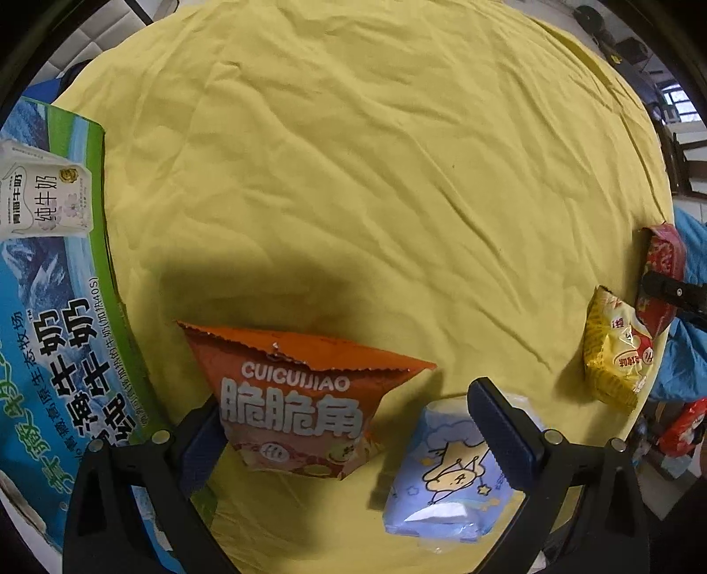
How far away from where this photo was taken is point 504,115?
0.286 ft

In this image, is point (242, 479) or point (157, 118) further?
point (242, 479)

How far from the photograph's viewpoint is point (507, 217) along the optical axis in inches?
3.85

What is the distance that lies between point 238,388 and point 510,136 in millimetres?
146

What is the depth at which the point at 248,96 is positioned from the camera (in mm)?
77

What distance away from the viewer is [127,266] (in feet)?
0.279

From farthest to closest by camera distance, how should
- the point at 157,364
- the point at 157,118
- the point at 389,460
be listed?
the point at 389,460
the point at 157,364
the point at 157,118

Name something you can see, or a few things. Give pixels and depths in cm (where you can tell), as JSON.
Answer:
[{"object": "orange snack bag", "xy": [305, 406], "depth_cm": 7.7}, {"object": "yellow tablecloth", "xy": [353, 176], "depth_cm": 9.0}, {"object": "yellow snack bag", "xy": [616, 353]}, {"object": "open cardboard milk box", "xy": [48, 288]}, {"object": "light blue cartoon packet", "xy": [446, 490]}]

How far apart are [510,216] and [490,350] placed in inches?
2.36

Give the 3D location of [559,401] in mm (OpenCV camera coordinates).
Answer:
(125, 63, 123)

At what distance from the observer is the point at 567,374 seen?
0.121 m

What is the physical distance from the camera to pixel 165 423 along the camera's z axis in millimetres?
105

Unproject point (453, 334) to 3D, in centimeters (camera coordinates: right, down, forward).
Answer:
(4.0, 1.5, 10.7)

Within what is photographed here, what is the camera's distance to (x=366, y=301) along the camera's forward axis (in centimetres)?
10.1

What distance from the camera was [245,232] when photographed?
0.295ft

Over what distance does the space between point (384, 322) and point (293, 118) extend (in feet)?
0.281

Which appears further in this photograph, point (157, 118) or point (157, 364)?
point (157, 364)

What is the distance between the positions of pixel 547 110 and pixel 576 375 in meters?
0.155
